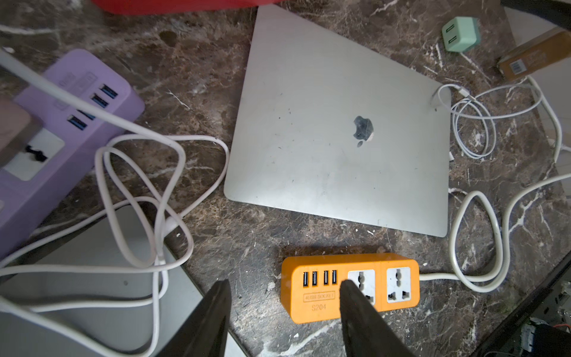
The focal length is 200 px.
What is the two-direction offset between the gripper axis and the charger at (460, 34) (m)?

right 0.277 metres; up 0.135 metres

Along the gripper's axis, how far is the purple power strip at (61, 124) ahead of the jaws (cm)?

approximately 8.4 centimetres

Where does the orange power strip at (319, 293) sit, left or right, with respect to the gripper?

right

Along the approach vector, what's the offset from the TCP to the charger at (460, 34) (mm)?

approximately 310 millimetres

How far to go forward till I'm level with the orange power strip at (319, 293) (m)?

approximately 0.063 metres

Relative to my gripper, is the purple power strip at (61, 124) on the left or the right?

left

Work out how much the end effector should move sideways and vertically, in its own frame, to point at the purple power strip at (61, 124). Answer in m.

left 0.161 metres; up 0.055 metres

